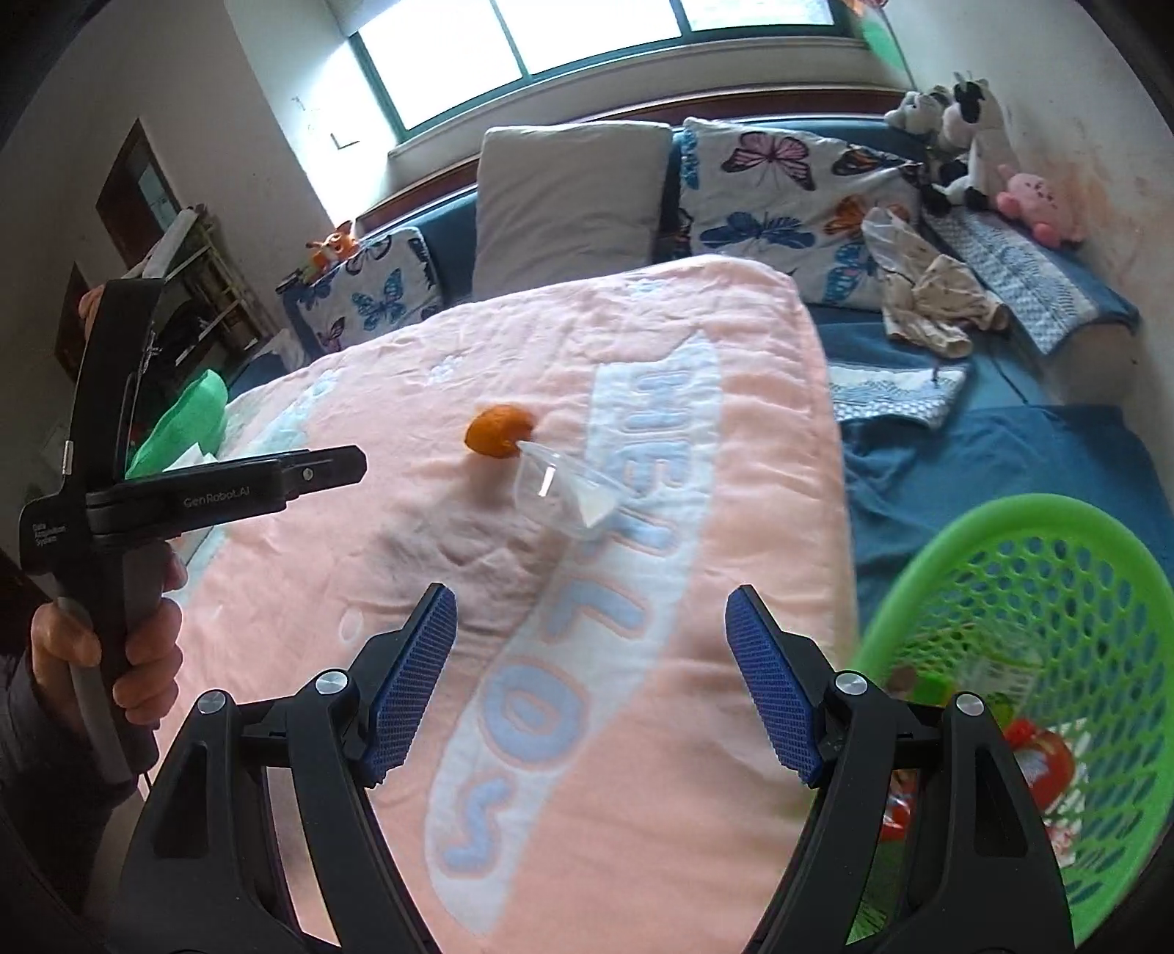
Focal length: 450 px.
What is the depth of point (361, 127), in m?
1.333
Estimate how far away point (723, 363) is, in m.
0.306
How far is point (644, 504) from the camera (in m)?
0.252
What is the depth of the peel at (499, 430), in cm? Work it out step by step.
Real size ~ 4.1 cm
Edges: (487, 456), (513, 404)
Apparent size = sqrt((513 - 487)**2 + (456 - 404)**2) = 58 px
Distance from the camera = focal length * real size / apparent size = 450 * 4.1 / 58 = 31.8 cm
